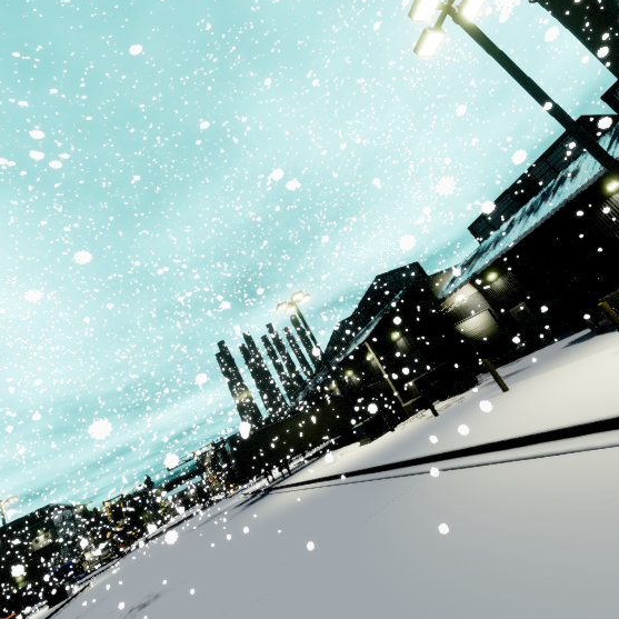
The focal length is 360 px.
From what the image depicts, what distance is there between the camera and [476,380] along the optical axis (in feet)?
65.4

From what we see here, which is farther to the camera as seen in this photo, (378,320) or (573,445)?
(378,320)

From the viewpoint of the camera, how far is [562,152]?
24.2 meters

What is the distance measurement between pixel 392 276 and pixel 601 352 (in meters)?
22.1

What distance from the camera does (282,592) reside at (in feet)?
20.3

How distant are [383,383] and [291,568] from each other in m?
25.8

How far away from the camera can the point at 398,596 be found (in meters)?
4.17

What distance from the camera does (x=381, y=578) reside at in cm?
480

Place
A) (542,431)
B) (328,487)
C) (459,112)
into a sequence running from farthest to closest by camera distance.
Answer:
(328,487)
(542,431)
(459,112)

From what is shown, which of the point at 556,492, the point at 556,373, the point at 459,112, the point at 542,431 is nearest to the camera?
the point at 556,492

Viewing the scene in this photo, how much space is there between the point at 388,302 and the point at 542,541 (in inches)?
1048

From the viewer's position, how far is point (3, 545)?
66.3 m

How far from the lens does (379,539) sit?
6180 mm

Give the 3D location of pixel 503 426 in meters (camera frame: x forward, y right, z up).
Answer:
(7.83, 4.23, -2.55)

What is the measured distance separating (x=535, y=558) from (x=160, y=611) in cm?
1034

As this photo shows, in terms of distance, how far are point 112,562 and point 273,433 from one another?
38767mm

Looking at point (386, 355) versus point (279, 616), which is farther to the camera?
point (386, 355)

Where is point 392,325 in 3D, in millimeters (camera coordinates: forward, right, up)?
(30276, 7024, -1361)

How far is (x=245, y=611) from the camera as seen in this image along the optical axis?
6.27 m

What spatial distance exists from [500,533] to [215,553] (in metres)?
12.9

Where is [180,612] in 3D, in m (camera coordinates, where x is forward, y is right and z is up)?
(8.38, -3.07, -7.21)

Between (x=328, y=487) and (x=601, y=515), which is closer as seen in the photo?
(x=601, y=515)

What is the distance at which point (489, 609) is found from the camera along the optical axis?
321cm
